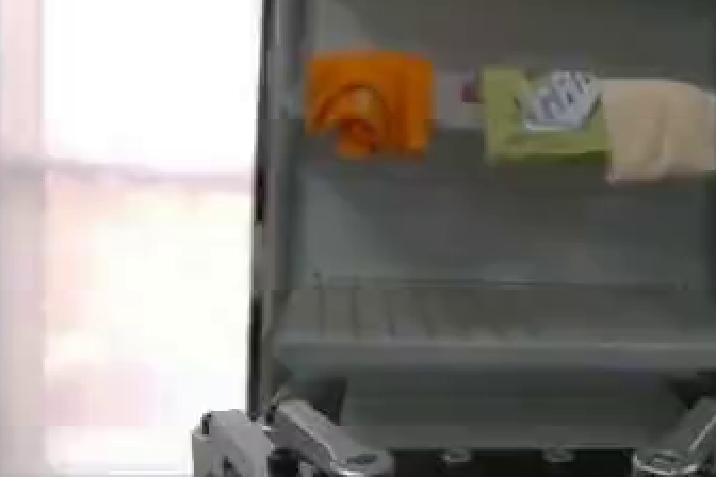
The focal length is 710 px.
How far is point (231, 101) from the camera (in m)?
1.544
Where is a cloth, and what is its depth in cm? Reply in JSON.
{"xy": [367, 105], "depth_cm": 99.9}
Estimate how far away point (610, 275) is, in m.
1.499
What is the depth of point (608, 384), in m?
1.492
